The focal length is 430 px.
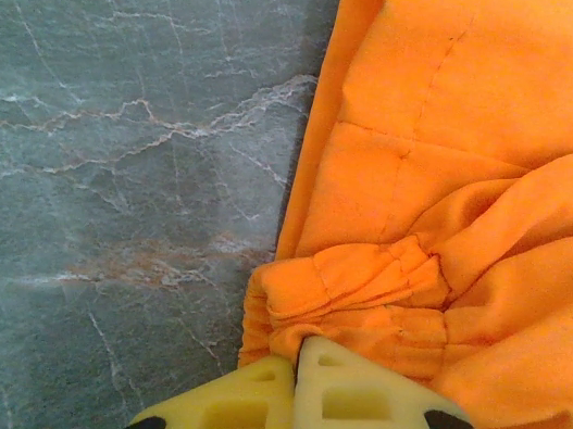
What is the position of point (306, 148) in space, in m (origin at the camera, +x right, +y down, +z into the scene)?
(0.005, -0.016, 0.102)

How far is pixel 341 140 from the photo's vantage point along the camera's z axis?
0.311 ft

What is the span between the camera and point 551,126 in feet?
0.339

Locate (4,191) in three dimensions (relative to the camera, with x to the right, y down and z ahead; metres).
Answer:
(-0.058, -0.005, 0.088)

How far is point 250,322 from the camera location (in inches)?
3.88

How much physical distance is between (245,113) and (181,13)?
26 millimetres

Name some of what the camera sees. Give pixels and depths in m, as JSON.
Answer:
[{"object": "gathered waistband", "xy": [350, 282], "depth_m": 0.092}]

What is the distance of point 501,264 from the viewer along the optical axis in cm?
9.4

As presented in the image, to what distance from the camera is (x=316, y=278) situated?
91 millimetres

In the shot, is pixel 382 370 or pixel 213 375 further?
pixel 213 375

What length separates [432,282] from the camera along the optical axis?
0.097 meters

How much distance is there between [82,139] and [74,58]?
0.68 inches

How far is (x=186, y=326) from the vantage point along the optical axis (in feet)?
0.328

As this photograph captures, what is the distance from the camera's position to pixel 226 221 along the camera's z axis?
0.332 feet

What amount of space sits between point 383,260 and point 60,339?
0.237 ft

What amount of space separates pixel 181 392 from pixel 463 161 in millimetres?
86
